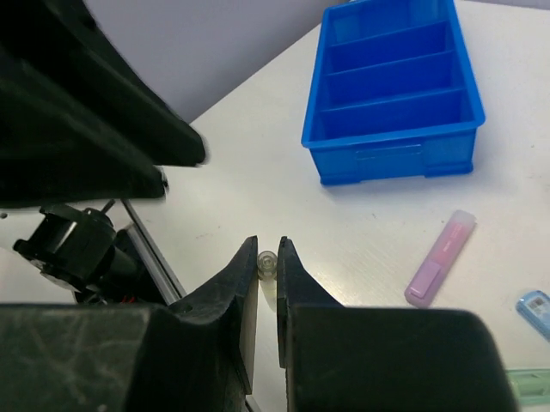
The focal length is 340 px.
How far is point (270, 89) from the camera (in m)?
0.650
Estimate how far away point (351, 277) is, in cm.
37.6
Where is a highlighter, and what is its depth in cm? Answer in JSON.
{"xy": [426, 282], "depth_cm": 33.1}
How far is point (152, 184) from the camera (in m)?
0.124
